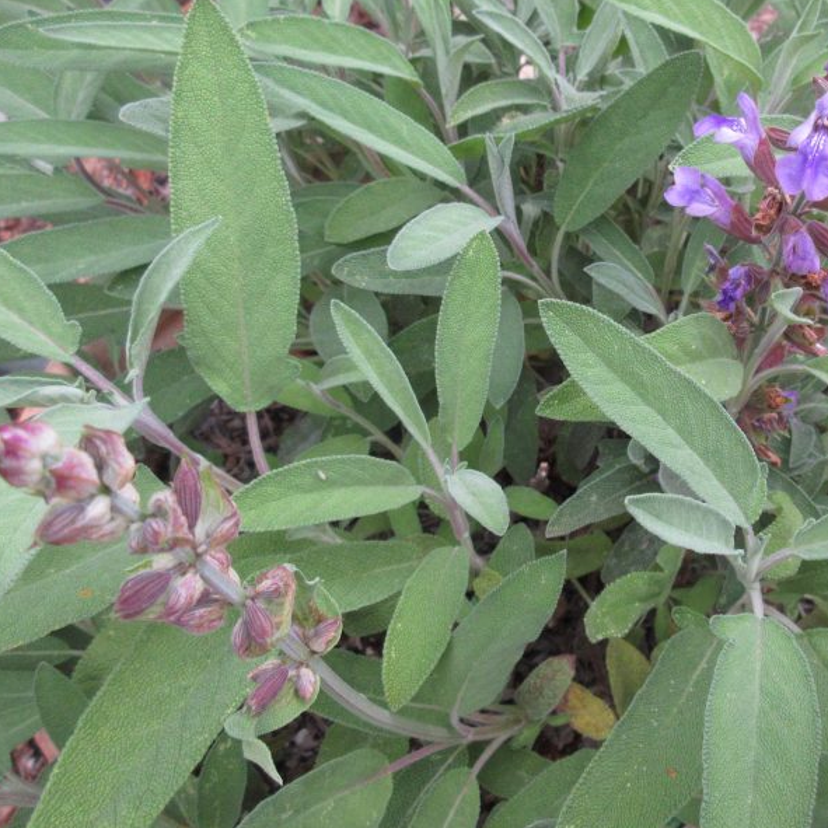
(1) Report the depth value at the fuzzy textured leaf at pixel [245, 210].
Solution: Approx. 27.8 centimetres.
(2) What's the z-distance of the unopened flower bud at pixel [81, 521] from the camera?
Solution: Approx. 20.3 centimetres.
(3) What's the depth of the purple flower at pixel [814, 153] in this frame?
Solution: Approx. 25.9 centimetres.
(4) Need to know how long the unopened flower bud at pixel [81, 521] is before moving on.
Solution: Approx. 1.4 centimetres.
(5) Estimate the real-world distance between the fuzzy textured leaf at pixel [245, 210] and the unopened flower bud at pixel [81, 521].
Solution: Approx. 9.3 centimetres.
